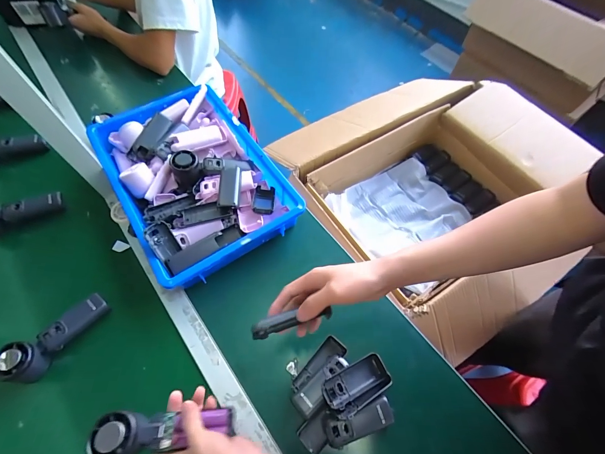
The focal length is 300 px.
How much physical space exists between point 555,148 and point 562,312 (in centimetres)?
50.6

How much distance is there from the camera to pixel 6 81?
41.6cm

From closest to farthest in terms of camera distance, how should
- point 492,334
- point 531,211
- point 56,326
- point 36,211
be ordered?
point 531,211, point 56,326, point 36,211, point 492,334

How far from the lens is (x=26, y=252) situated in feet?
2.144

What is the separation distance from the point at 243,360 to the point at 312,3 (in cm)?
249.7

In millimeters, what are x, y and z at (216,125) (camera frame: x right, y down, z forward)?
(-192, -225, 662)

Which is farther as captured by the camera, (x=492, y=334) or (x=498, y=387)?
(x=498, y=387)

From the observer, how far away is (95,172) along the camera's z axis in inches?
23.06

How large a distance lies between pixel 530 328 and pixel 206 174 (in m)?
0.693

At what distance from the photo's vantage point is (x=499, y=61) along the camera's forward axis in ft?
4.856

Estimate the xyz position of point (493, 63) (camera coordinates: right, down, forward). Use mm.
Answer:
(962, -825, 1497)

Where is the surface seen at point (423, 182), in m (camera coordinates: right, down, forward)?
(0.360, -0.132, 0.885)

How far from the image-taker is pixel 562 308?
0.477 m

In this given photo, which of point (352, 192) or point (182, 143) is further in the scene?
point (352, 192)

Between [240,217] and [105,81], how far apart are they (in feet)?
2.193

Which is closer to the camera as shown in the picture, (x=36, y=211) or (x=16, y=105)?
(x=16, y=105)

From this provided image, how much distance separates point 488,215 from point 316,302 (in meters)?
0.240

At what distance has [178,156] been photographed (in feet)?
1.958

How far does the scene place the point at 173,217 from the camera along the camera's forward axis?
561 mm

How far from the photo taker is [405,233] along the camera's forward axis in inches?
31.67

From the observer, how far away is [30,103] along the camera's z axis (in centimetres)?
45.2

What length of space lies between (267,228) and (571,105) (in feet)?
5.349

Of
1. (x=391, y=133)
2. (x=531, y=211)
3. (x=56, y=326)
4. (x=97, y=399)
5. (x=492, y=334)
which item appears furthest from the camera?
(x=391, y=133)
